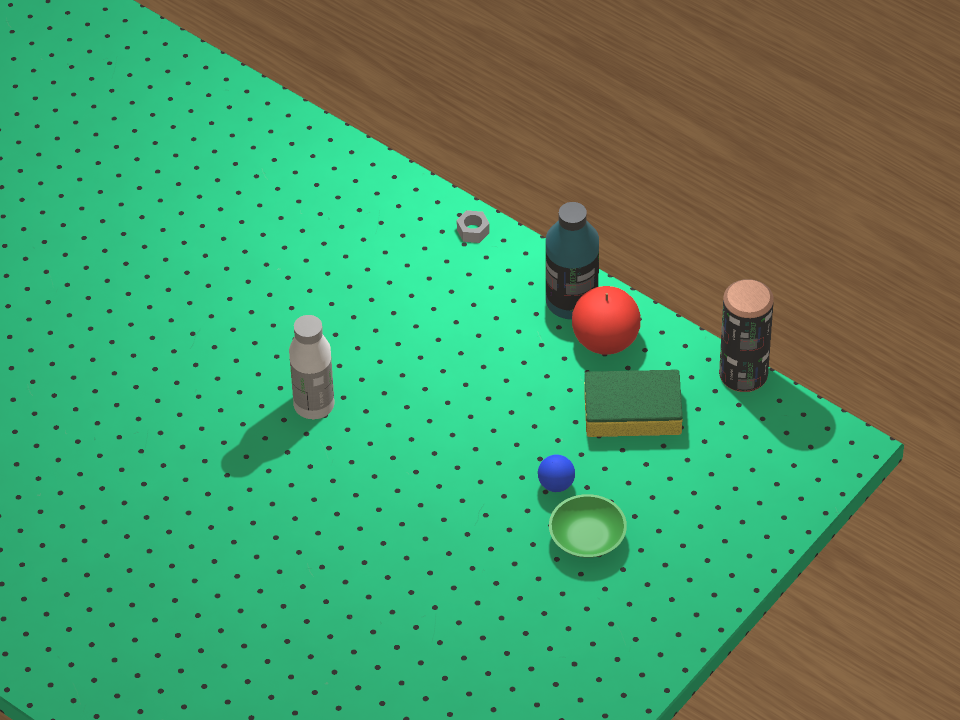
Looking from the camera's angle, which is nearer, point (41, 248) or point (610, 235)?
point (41, 248)

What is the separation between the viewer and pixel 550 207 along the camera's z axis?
5.210 meters

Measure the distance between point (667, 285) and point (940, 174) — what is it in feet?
1.448

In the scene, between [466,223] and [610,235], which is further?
[610,235]

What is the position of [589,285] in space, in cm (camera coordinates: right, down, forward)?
(11.9, -8.1, 403.3)

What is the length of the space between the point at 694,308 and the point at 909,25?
0.632 metres

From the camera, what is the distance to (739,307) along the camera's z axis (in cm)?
390.1

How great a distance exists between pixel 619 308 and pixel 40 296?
647mm

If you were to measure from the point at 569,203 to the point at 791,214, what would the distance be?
1.262 m

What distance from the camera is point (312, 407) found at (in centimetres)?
396.9

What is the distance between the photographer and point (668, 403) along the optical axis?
155.56 inches

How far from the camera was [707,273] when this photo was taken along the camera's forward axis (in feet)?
16.828

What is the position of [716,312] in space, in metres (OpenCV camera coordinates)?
(0.325, -0.065, 5.085)

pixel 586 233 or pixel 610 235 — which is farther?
pixel 610 235

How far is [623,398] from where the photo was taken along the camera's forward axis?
3956 millimetres

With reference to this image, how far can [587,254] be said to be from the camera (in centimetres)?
399.2

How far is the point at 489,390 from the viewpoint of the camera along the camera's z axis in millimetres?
4007
